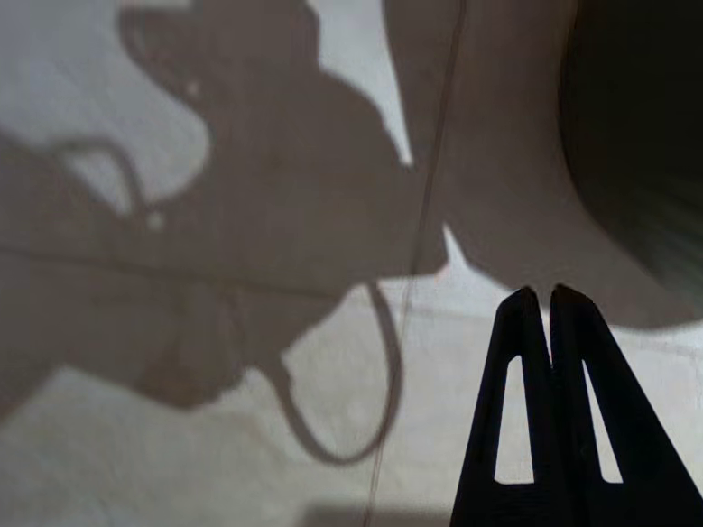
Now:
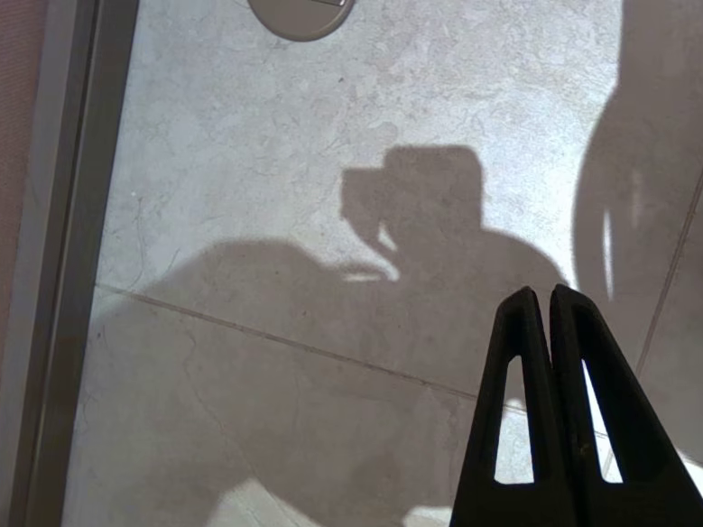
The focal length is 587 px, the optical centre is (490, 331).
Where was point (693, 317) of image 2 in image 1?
[465, 177]
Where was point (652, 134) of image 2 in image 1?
out of view
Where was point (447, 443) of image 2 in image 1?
[232, 336]
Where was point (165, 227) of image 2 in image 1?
out of view
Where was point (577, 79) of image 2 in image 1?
out of view
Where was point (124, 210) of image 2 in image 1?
out of view
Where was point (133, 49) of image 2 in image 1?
out of view
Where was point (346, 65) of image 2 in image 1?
out of view
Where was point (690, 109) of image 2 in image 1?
out of view
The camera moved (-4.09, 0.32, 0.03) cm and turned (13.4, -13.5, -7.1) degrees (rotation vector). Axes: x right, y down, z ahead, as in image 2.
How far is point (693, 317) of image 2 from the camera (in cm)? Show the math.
Match in image 1: (465, 177)
Lens distortion: small
Without the rotation = (465, 177) rotated by (-13.4, 13.5, 7.1) degrees = (614, 323)
Disparity in x = 614 - 693 = -79 px
Pixels from centre = 614 - 490 = 124 px
Depth = (focal length * move right - pixels from centre * move ahead) / disparity = (587 * (-4.09) - 124 * 0.03) / (-79) = (-2400.83 - 3.72) / (-79) = -2404.55 / (-79) = 30.4 cm
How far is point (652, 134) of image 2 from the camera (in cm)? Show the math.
Match in image 1: out of view, so can't triangulate
Estimated depth ≈ 29.3 cm
